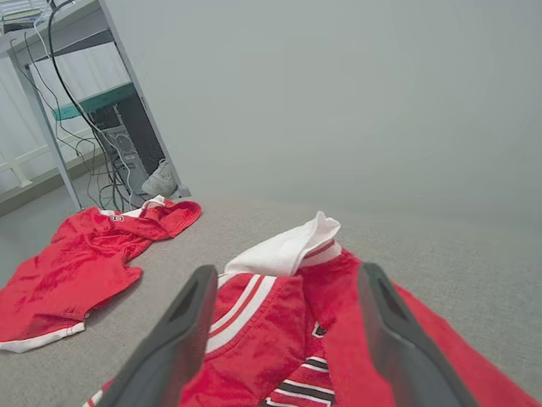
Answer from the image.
| point x=64, y=167 distance from lens (m) | 1.830 |
| camera range to point x=4, y=9 (m) | 2.251 |
| point x=317, y=161–point x=18, y=352 distance (m) | 0.599 |
| point x=18, y=352 vs point x=155, y=261 nearer camera | point x=18, y=352 |
